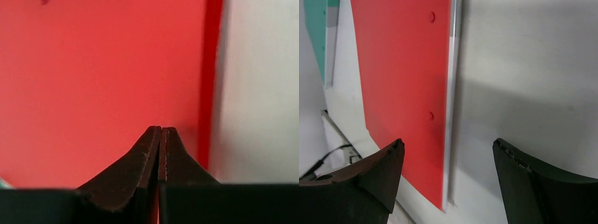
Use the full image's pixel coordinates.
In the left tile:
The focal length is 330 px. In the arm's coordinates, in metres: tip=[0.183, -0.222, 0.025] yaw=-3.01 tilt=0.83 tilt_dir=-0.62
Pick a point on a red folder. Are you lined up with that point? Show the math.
Red folder: at (72, 60)
Going straight down, the gripper lands at: (184, 121)
Gap right in the image ≈ -0.083 m
Gap up in the image ≈ 0.020 m
Image right, in the arm's axes = (cos(yaw), sin(yaw)) = (cos(-3.01), sin(-3.01)) = (-0.991, -0.131)
Image up, in the arm's axes = (-sin(yaw), cos(yaw)) = (0.131, -0.991)
Move = gap right × image right + gap up × image up = -0.083 × (-0.991, -0.131) + 0.020 × (0.131, -0.991) = (0.085, -0.009) m
Target = tip + move = (0.183, -0.222) + (0.085, -0.009) = (0.268, -0.231) m
Distance to move = √(0.085² + (-0.009)²) = 0.085 m
Lined up (within 0.02 m)? 0.085 ≥ 0.02, so no
